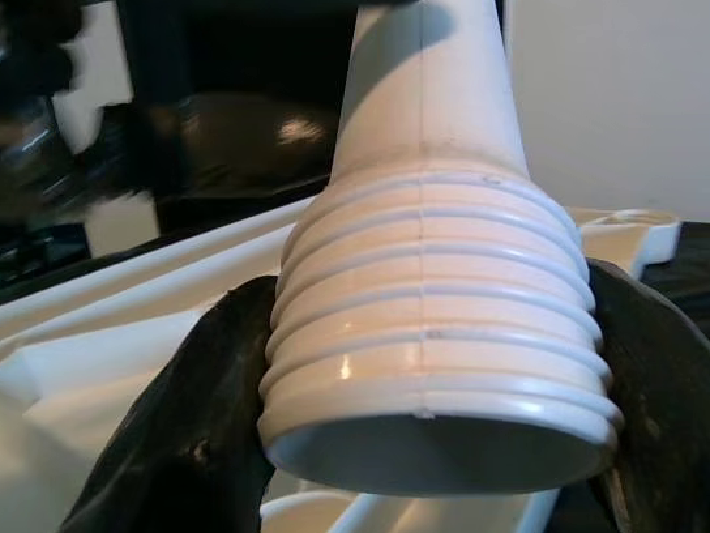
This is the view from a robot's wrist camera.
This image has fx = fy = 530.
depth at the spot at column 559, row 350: 6.0cm
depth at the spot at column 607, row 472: 6.7cm
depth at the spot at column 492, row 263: 6.3cm
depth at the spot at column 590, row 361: 6.3cm
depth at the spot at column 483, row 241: 6.3cm
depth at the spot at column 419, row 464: 8.0cm
